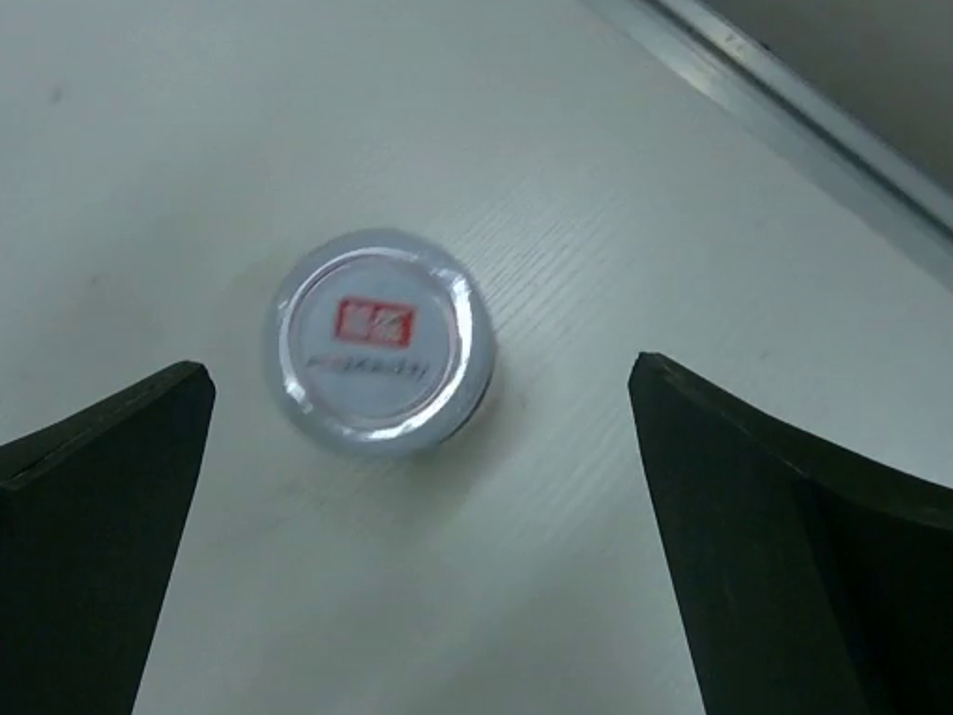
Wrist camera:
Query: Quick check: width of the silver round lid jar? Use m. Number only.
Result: 0.06
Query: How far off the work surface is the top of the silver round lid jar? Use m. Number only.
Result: 0.10
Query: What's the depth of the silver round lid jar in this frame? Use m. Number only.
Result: 0.20
